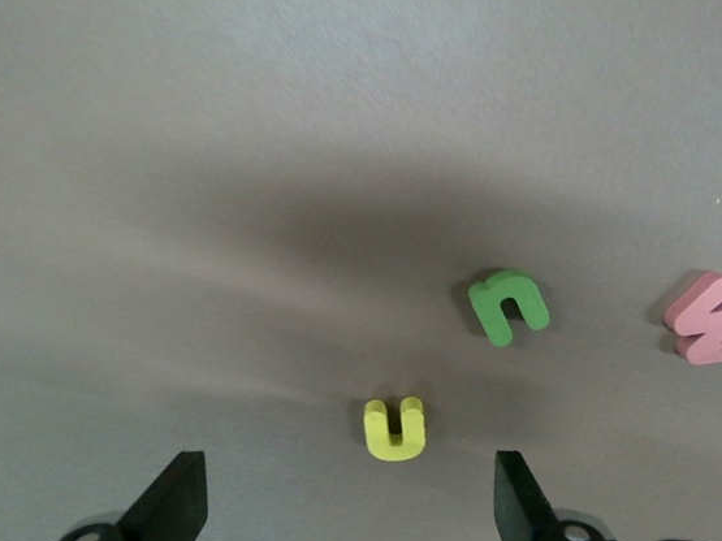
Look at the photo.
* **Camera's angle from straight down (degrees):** 19
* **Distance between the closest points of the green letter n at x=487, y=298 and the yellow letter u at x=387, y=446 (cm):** 3.8
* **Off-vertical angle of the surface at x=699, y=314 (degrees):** 89
